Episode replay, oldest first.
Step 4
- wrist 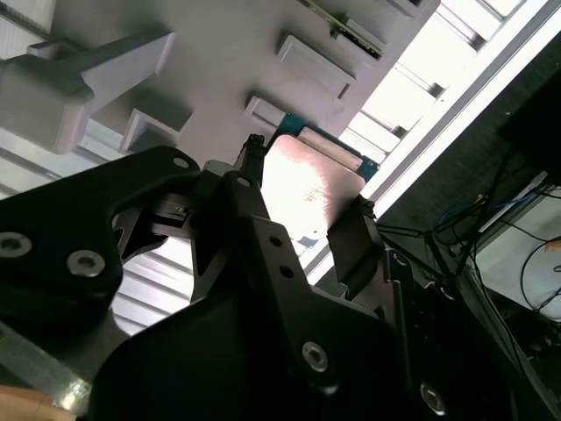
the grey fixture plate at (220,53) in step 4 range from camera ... 24.6 cm.
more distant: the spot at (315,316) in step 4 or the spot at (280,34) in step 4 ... The spot at (280,34) in step 4.
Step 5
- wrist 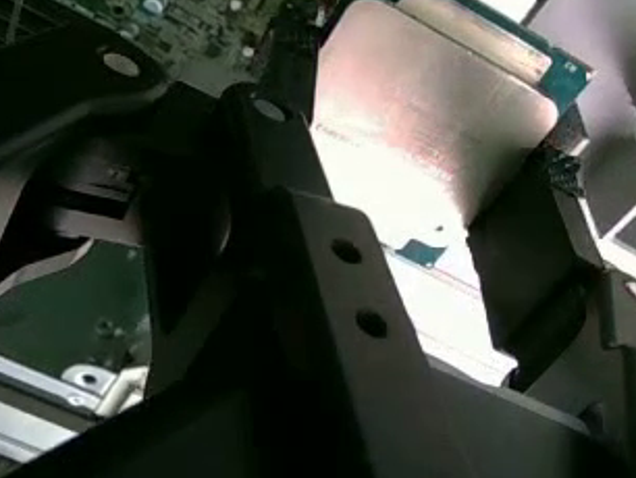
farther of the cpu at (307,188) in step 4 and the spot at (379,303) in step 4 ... The cpu at (307,188) in step 4.
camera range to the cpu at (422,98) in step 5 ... 13.9 cm.
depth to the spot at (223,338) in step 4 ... 6.7 cm.
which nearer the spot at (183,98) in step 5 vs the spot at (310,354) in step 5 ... The spot at (310,354) in step 5.
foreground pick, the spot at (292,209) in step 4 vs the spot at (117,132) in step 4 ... The spot at (292,209) in step 4.
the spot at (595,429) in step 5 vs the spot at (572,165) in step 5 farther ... The spot at (572,165) in step 5.
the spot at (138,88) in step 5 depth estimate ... 10.3 cm.
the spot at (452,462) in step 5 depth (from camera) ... 6.9 cm.
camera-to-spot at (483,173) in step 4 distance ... 121.1 cm.
